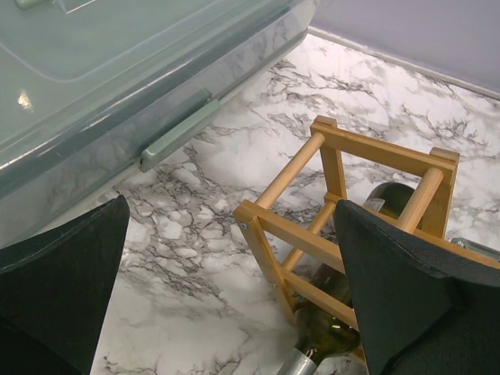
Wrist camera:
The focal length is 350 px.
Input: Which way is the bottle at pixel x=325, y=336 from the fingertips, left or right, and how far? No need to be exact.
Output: Roughly 8 centimetres right.
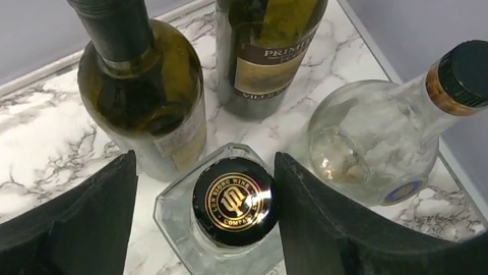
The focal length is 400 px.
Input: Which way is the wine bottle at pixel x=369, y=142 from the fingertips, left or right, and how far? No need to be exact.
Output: Roughly 10 centimetres right.
